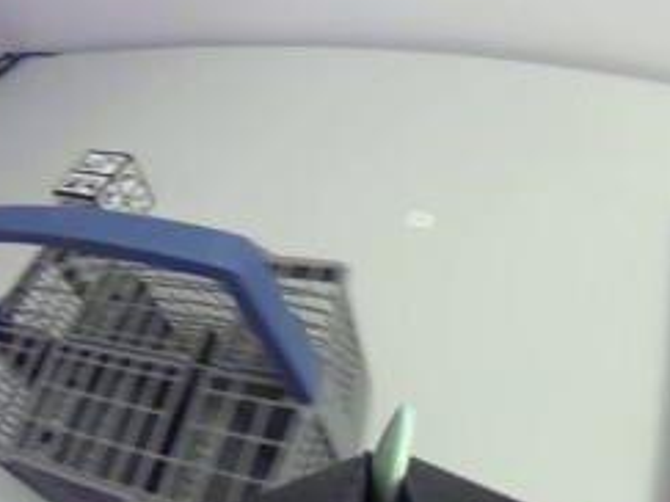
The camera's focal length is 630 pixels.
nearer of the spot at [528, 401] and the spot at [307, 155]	the spot at [528, 401]
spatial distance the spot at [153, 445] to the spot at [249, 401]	0.051 metres
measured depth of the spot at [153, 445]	0.273 metres
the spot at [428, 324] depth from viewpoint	0.437 metres
